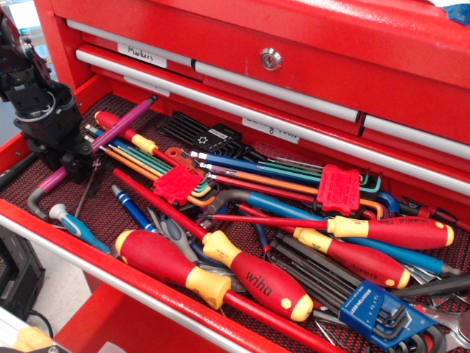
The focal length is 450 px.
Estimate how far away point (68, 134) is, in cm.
46.7
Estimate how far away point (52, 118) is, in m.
0.440
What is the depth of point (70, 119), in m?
0.463
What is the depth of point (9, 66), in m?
0.366
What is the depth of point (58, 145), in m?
0.459
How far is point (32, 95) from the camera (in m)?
0.410
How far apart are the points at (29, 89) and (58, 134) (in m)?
0.064
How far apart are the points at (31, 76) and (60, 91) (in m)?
0.041
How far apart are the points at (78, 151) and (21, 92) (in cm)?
7.9
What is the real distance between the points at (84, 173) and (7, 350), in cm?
26.8
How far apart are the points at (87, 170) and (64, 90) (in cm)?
10.2
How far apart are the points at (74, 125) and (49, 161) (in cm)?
6.3
